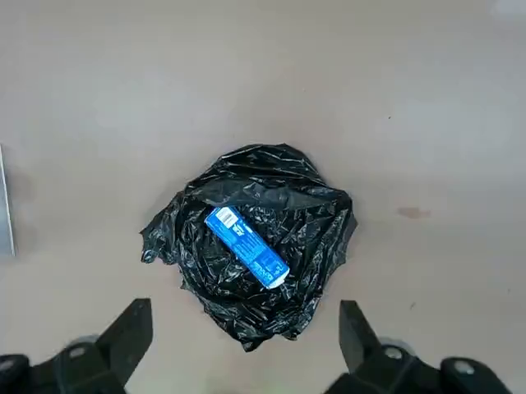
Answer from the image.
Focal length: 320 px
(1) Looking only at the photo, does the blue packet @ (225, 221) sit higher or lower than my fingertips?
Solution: higher
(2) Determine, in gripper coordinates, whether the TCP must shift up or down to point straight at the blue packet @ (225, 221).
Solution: down
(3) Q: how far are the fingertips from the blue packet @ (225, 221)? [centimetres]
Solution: 42.5 cm
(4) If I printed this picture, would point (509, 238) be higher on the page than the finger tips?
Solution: yes
